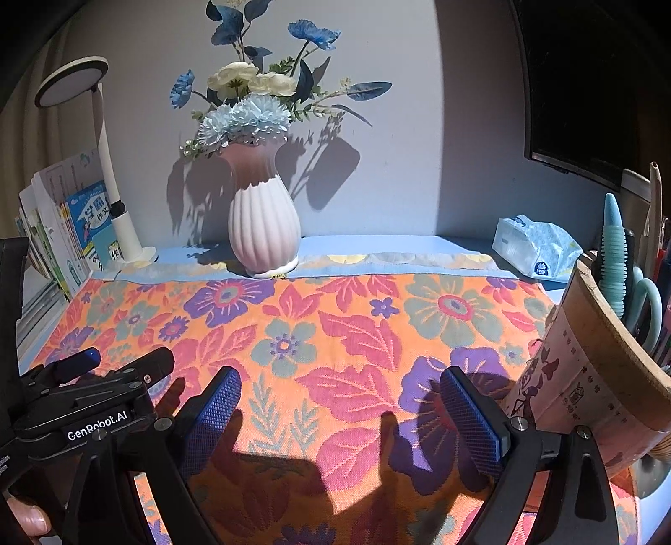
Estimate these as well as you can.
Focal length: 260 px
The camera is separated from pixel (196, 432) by 6.4 cm.
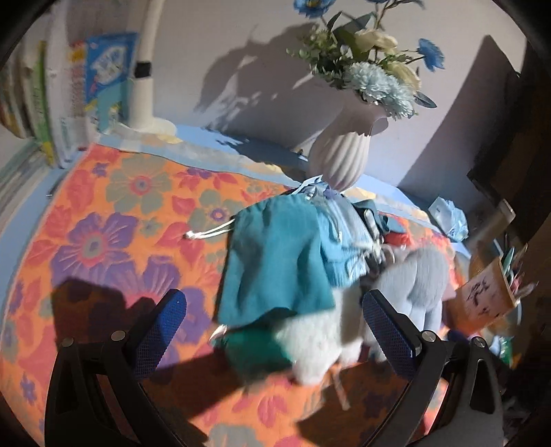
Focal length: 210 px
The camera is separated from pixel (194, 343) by 14.4 cm.
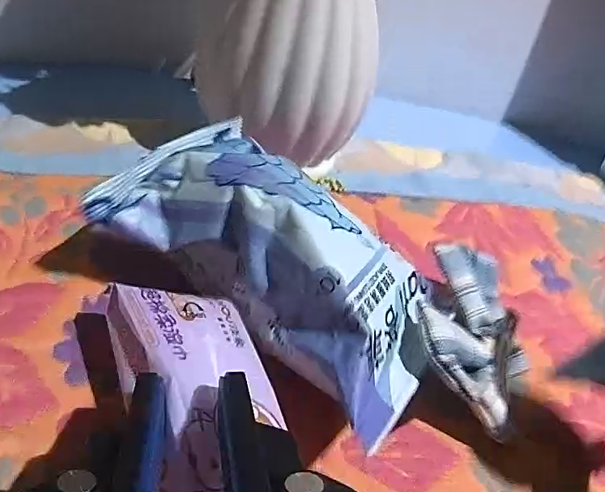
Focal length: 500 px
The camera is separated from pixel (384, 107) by 37.8 cm.
